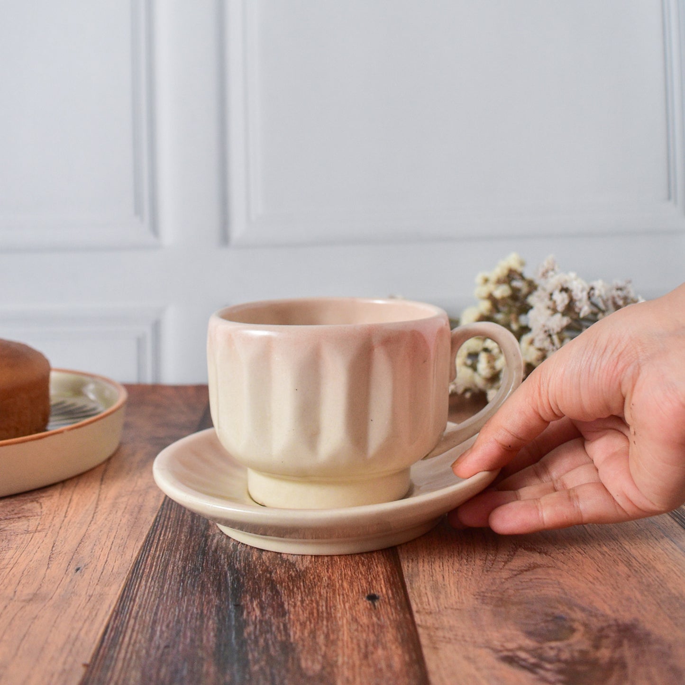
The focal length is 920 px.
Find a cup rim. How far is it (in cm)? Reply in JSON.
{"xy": [305, 300], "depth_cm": 42.1}
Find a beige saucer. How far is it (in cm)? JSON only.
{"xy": [301, 526], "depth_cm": 32.8}
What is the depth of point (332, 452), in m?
0.34
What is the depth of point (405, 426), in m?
0.35
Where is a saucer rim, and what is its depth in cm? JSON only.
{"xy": [298, 515], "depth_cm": 32.6}
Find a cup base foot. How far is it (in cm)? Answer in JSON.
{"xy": [325, 490], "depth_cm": 36.0}
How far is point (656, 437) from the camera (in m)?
0.33
